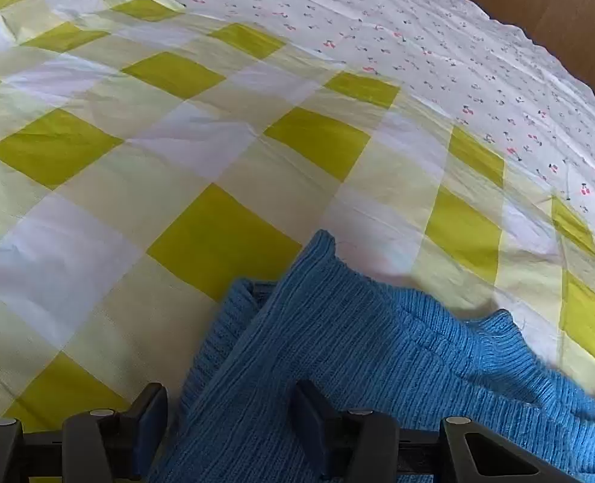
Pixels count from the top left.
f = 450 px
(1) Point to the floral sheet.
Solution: 438,37
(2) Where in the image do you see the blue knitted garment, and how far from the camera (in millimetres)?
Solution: 379,368, 160 mm
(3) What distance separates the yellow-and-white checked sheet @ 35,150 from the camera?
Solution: 204 mm
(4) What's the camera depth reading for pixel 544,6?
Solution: 1558 mm
